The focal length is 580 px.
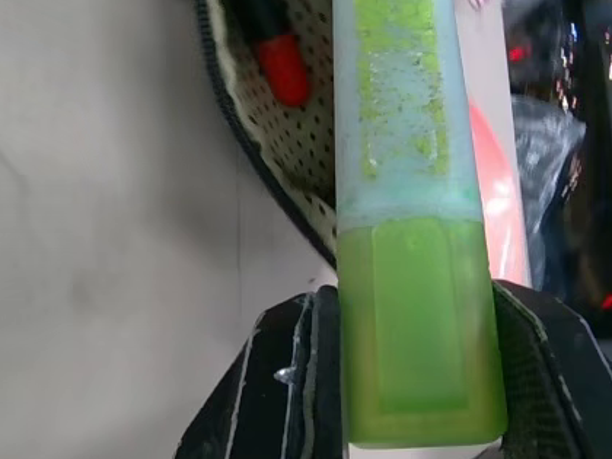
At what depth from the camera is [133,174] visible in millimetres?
194

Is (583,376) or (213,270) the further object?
(213,270)

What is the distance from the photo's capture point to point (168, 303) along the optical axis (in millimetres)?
194

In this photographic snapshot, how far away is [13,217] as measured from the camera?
157mm

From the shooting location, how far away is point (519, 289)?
8.8 cm

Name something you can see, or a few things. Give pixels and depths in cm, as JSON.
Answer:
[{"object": "highlighter", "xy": [408, 156], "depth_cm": 9.7}, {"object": "red marker", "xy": [263, 21], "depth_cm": 19.4}]

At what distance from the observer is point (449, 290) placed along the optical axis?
8.5cm

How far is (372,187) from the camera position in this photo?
96mm

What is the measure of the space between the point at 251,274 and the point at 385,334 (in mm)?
149

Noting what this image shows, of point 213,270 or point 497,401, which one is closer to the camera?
point 497,401

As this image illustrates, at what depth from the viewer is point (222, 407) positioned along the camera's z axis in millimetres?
65

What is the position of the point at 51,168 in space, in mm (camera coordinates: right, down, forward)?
(-73, -18, 171)

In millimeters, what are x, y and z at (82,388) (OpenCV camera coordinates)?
(-62, 44, 162)

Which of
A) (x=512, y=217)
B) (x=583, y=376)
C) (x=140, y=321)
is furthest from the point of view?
(x=512, y=217)

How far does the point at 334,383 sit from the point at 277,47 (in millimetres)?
149

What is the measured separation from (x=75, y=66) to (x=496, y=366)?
0.524 ft

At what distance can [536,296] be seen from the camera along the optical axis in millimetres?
83

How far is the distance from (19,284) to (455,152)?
0.119m
